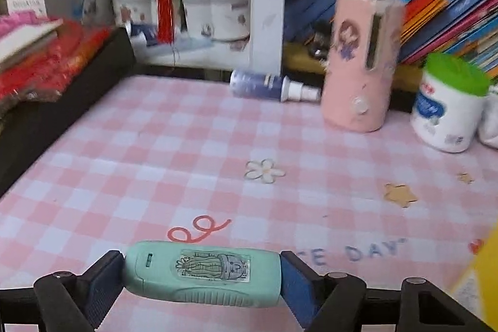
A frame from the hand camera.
Work out how long the mint-green oblong case at <202, 278> is. Use cm. 5.7 centimetres
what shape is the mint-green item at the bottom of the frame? It's a long, flat shape with rounded ends.
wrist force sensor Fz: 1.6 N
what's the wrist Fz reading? The wrist force sensor reads 1.6 N on Fz.
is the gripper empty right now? No, it's holding something.
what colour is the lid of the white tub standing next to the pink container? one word Green
